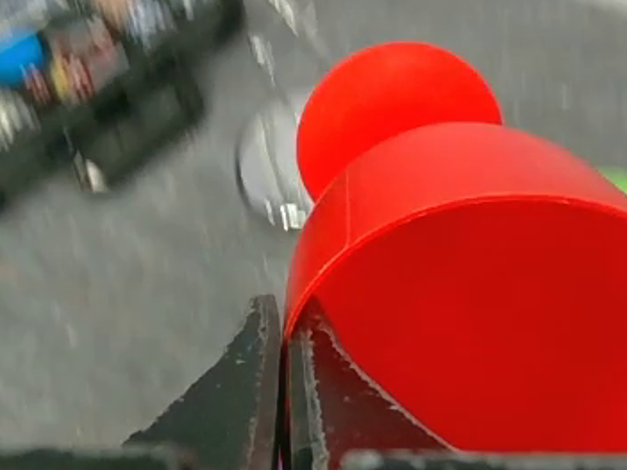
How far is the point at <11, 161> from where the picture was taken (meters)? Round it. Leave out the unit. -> 0.64
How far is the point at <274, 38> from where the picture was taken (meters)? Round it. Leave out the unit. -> 0.74
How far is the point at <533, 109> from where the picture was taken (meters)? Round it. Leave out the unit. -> 0.66
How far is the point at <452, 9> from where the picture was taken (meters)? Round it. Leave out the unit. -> 0.74
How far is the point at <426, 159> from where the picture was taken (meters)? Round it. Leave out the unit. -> 0.14
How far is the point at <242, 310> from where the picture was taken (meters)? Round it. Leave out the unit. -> 0.59
